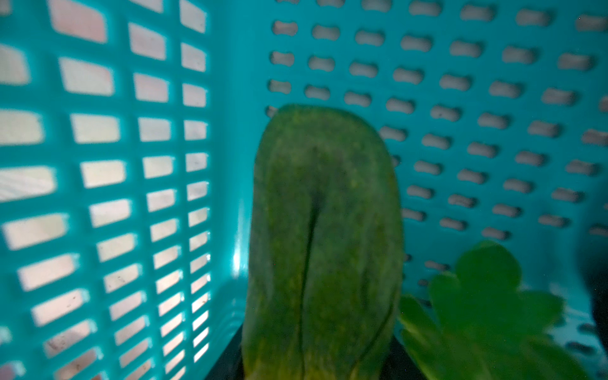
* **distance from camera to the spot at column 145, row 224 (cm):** 6.9
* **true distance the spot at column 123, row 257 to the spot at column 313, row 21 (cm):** 9.5
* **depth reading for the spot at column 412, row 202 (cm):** 8.4
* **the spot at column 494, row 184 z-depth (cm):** 7.7
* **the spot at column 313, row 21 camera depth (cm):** 7.4
